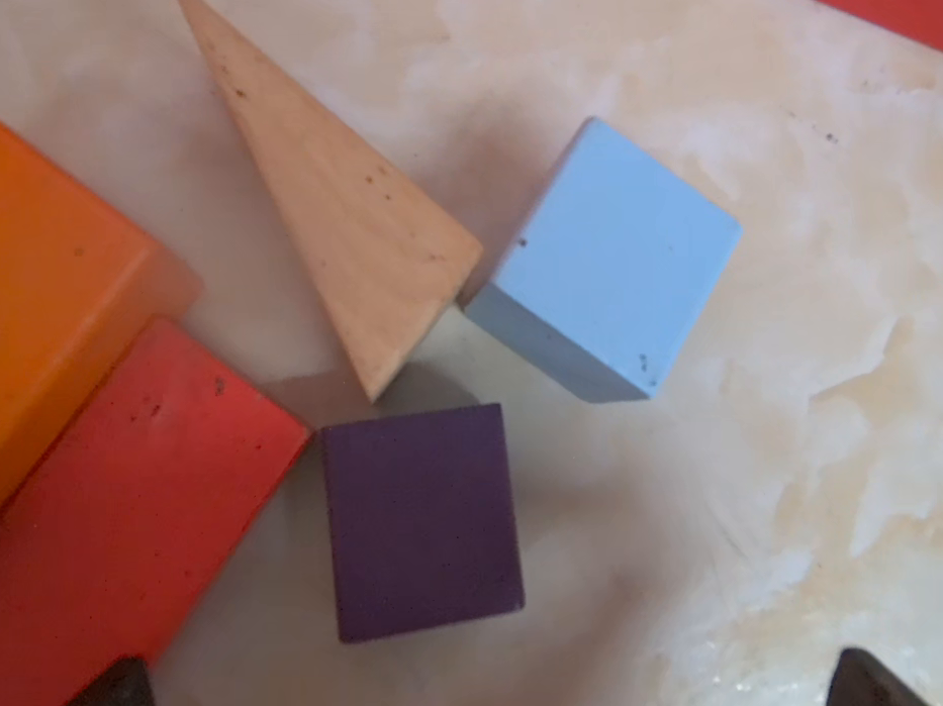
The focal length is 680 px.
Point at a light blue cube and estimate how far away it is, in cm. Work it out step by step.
Pixel: (591, 298)
Opposite edges: (527, 219), (692, 324)
Apparent size = √((692 − 527)² + (324 − 219)²) = 196 px
Physical size ≈ 2.9 cm
Distance = focal length × physical size / apparent size = 680 × 2.9 / 196 = 10.1 cm
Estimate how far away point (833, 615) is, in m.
0.13
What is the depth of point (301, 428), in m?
0.10
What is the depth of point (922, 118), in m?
0.15
